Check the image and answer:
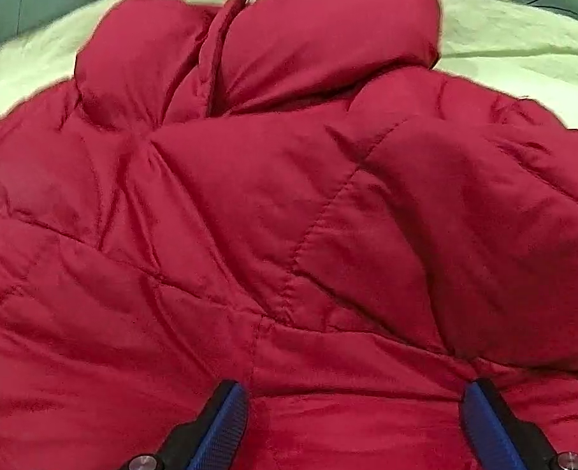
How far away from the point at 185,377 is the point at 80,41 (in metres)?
0.378

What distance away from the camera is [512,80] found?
0.730ft

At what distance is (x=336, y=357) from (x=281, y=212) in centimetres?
4.5

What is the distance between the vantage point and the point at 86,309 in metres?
0.125

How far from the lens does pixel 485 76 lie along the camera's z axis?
0.748ft

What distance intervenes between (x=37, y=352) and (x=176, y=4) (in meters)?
0.246

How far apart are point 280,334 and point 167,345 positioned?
3.9 cm

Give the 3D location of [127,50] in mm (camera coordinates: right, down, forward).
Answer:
(-112, -125, 228)

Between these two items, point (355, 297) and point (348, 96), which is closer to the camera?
point (355, 297)

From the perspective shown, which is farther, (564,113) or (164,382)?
(564,113)

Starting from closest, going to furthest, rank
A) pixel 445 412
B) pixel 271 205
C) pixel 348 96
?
pixel 445 412 → pixel 271 205 → pixel 348 96

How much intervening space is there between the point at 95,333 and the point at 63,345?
0.018 meters

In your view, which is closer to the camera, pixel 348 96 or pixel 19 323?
pixel 19 323

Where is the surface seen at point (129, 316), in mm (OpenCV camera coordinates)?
(-54, 26, 122)

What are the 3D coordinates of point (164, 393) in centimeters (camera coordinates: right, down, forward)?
(-4.1, 4.9, 11.3)

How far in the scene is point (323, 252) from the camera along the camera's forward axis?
0.367 ft

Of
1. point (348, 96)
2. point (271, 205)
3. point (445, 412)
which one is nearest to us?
point (445, 412)

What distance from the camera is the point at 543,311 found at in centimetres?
9.0

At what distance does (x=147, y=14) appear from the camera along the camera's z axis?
24.4 cm

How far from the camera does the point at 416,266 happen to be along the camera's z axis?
10.6 centimetres

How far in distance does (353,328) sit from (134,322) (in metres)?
0.071

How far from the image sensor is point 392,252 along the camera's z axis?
0.107 m

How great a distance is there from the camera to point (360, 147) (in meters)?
0.110
